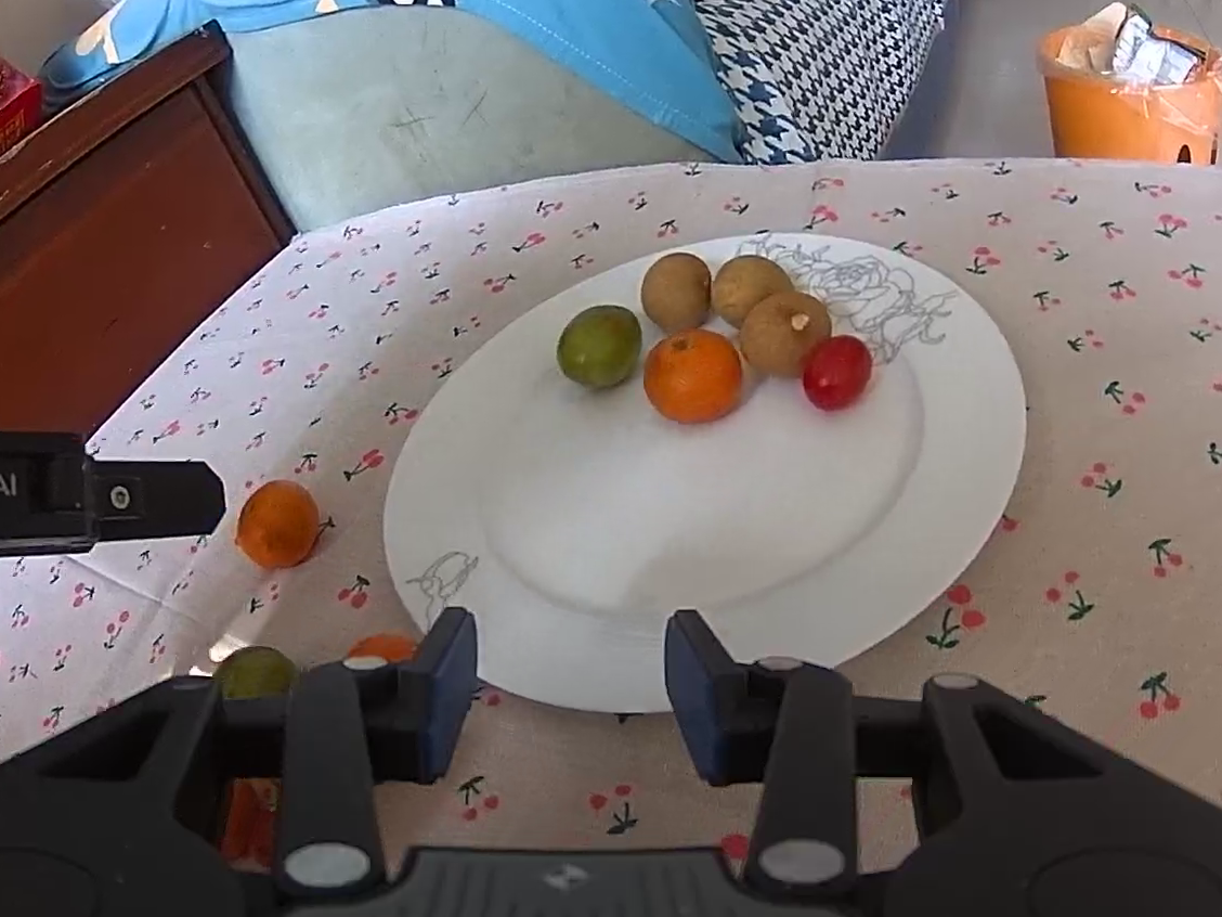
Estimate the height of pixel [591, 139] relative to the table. 29 mm
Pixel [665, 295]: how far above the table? 19 mm
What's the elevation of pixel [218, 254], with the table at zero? 27 mm
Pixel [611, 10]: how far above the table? 94 mm
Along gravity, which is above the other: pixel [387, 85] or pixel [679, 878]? pixel [679, 878]
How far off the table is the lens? 173 mm
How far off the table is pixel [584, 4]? 101 mm
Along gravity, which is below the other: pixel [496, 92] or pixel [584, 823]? pixel [584, 823]
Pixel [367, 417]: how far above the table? 0 mm
